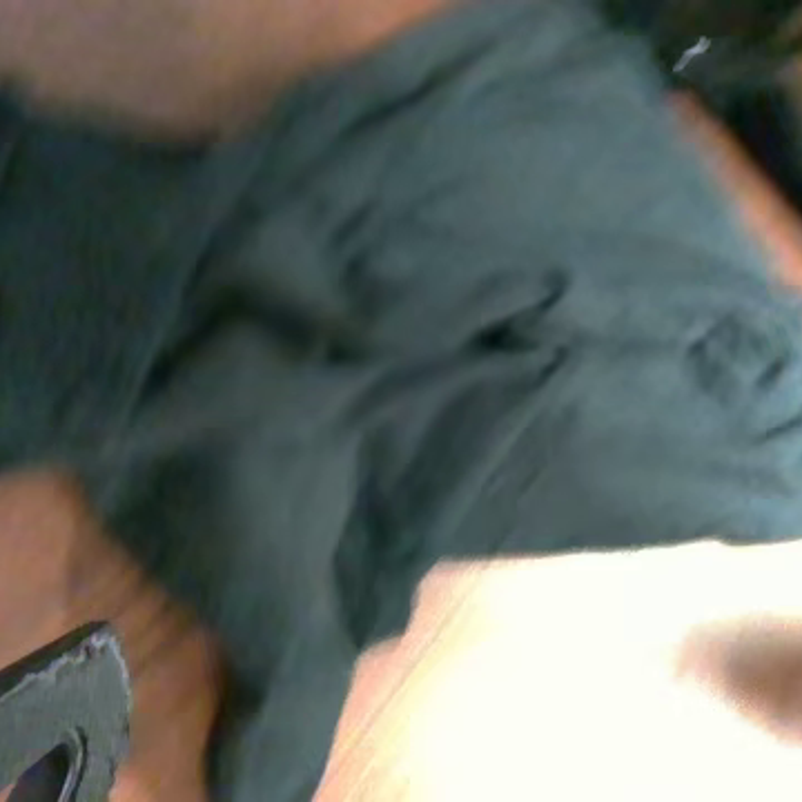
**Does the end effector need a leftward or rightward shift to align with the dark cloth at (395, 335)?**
Left

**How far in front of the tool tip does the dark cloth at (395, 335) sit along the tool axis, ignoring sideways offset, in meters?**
~0.205 meters

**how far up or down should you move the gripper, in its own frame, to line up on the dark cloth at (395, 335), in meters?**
Down 0.033 meters

